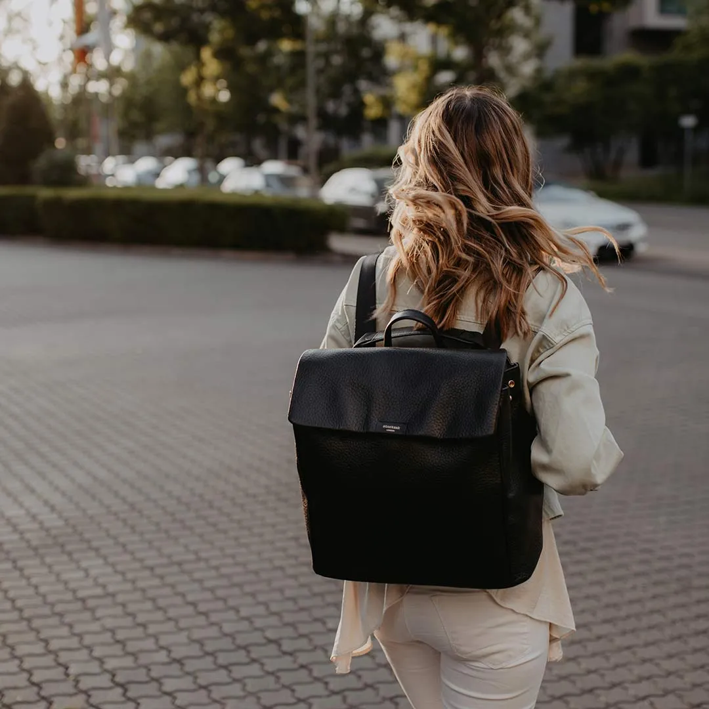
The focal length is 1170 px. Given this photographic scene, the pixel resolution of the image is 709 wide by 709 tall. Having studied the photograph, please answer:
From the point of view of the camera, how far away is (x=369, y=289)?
220cm

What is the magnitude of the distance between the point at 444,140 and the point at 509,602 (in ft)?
2.74

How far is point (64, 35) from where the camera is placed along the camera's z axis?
44.8 metres

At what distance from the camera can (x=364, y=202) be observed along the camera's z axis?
2508 cm

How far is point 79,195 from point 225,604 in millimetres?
20868

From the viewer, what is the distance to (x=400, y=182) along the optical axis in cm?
217

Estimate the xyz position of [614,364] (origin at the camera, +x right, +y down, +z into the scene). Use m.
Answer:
(2.26, 0.09, 10.18)

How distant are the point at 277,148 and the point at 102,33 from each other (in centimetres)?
3958

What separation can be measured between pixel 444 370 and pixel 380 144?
60.8 meters

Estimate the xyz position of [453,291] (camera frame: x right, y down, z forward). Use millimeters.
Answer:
(174, -111, 2051)

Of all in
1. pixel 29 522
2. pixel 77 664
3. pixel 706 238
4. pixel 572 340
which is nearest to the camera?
pixel 572 340

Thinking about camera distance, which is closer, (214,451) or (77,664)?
(77,664)

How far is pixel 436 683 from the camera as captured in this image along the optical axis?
2.33m

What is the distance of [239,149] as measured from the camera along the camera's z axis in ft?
218

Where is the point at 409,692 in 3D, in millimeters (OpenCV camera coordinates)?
(111, 678, 2348)

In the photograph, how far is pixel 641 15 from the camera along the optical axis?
54.8 m

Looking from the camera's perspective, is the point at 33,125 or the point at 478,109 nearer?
the point at 478,109

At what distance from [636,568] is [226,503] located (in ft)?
7.06

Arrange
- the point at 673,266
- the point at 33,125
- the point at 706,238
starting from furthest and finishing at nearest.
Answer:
the point at 33,125, the point at 706,238, the point at 673,266

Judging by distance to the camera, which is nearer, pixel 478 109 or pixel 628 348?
pixel 478 109

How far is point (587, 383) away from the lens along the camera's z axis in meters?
2.01

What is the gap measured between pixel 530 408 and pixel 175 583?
10.4 ft

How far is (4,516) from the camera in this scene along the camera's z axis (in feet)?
19.4
